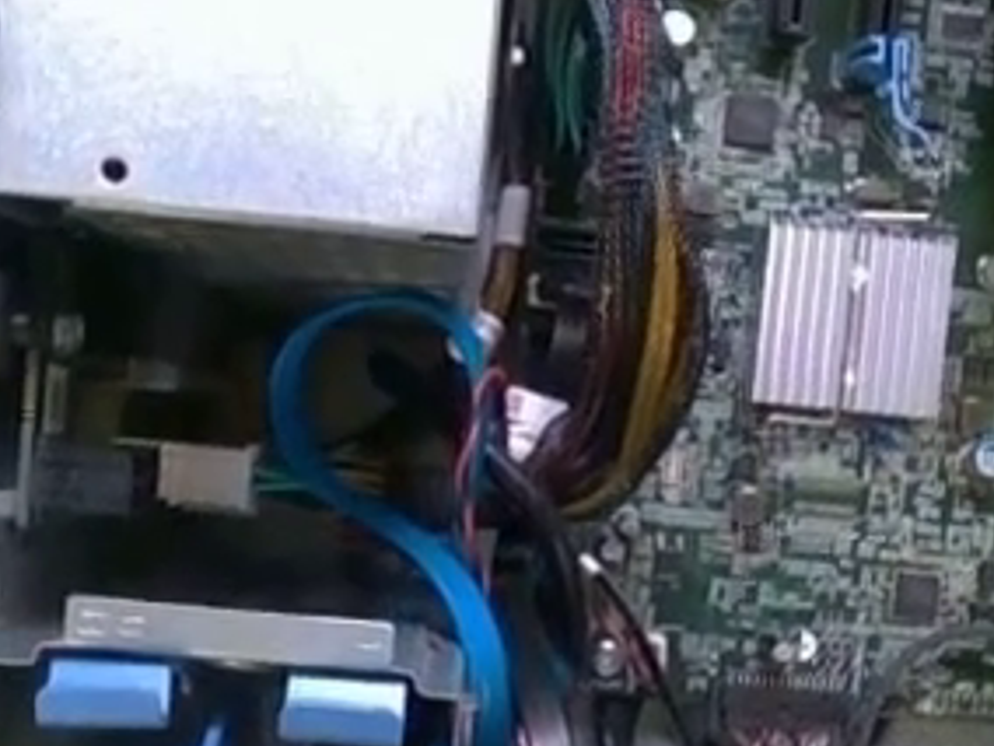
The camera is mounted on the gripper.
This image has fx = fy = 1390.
What's the range from the camera to the finned silver heatsink at (855, 320)? Give it in inches.
Answer: 12.4
will need to grip the finned silver heatsink at (855, 320), how wide is it
Give it in inches.
Answer: 1.7
